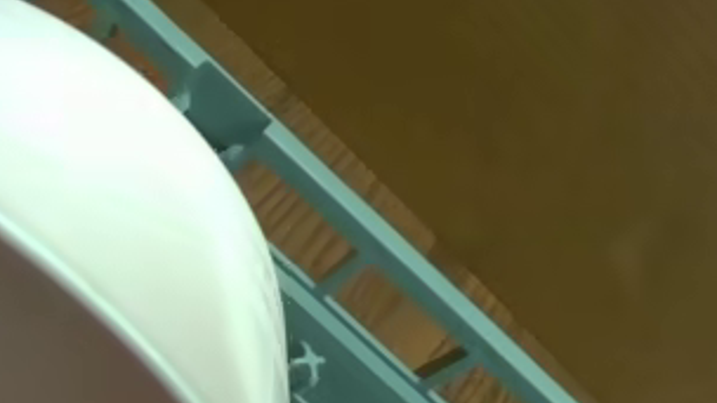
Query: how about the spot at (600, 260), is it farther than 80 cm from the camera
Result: no
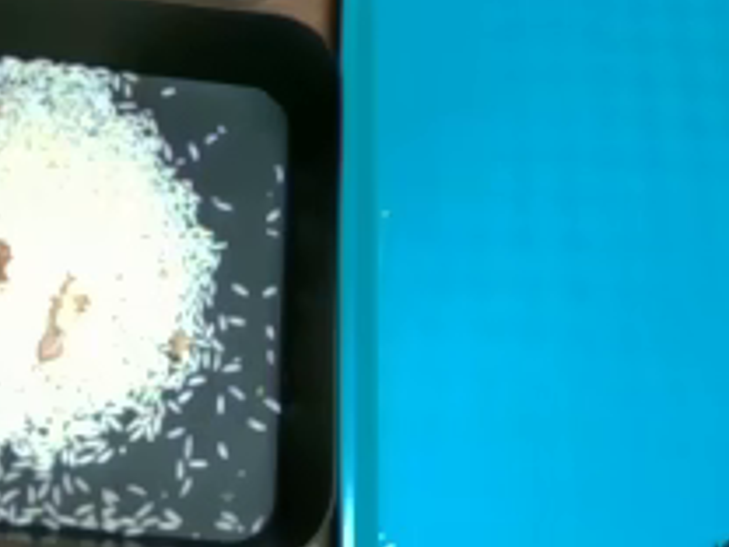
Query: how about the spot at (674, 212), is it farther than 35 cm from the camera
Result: yes
